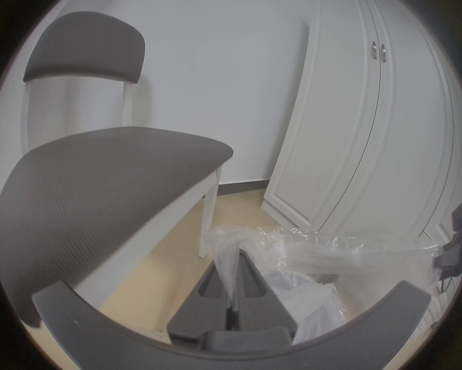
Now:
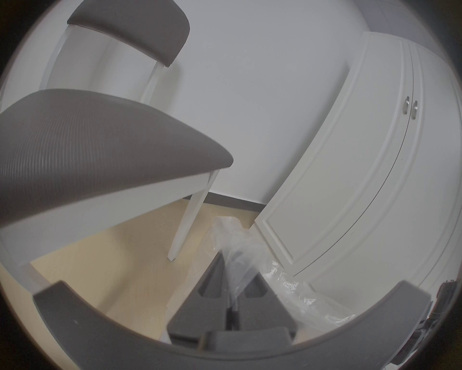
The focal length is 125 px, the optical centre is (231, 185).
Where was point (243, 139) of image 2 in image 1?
[230, 126]
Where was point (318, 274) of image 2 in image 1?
[336, 227]
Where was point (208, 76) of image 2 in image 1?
[178, 77]
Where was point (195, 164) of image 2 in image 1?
[209, 166]
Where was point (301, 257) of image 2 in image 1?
[316, 217]
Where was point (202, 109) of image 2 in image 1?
[182, 110]
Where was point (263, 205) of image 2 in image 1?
[267, 180]
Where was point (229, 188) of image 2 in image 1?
[231, 175]
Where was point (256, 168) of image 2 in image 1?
[250, 148]
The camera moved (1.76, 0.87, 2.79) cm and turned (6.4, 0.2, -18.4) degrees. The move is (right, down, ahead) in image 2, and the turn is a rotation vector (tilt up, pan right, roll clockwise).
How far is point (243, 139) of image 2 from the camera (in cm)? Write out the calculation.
In image 1: (230, 126)
Lens distortion: small
Corrected for the turn = (230, 126) rotated by (-6.4, -0.2, 18.4) degrees = (245, 145)
Parallax in y = 145 - 139 = 6 px, too small to triangulate
Depth ≈ 67.1 cm
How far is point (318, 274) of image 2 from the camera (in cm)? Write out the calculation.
In image 1: (336, 227)
Lens distortion: too large to triangulate
Depth ≈ 39.3 cm
